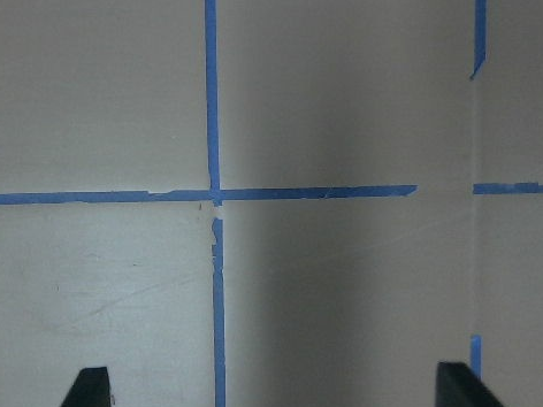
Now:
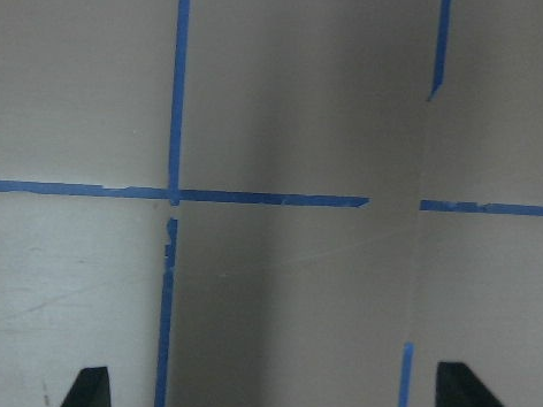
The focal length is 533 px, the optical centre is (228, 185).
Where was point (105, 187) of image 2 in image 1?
[150, 193]
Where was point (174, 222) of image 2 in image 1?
[219, 222]
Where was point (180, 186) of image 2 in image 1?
[221, 187]
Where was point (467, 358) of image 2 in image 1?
[542, 350]
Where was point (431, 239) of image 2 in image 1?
[490, 225]
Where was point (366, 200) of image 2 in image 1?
[413, 188]
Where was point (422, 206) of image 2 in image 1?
[476, 190]
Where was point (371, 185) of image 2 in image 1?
[418, 172]
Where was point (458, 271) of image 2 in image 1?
[523, 257]
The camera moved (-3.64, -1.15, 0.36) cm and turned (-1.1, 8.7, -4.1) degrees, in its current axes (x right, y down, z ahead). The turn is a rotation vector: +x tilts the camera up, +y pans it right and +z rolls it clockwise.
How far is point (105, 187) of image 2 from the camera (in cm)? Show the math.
Same point in image 1: (150, 193)
Lens distortion: small
Corrected for the turn = (150, 193) rotated by (1.1, -8.7, 4.1) degrees = (65, 174)
Disparity in x = 65 - 105 = -40 px
Pixels from centre = 65 - 228 = -163 px
Depth = (focal length · move right - pixels from centre · move ahead) / disparity = (533 · (-3.64) - (-163) · 0.36) / (-40) = (-1940.12 - (-58.68)) / (-40) = -1881.44 / (-40) = 47.0 cm
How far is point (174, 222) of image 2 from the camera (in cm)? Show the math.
Same point in image 1: (219, 222)
Lens distortion: small
Corrected for the turn = (219, 222) rotated by (1.1, -8.7, 4.1) degrees = (135, 209)
Disparity in x = 135 - 174 = -39 px
Pixels from centre = 135 - 228 = -93 px
Depth = (focal length · move right - pixels from centre · move ahead) / disparity = (533 · (-3.64) - (-93) · 0.36) / (-39) = (-1940.12 - (-33.48)) / (-39) = -1906.64 / (-39) = 48.9 cm
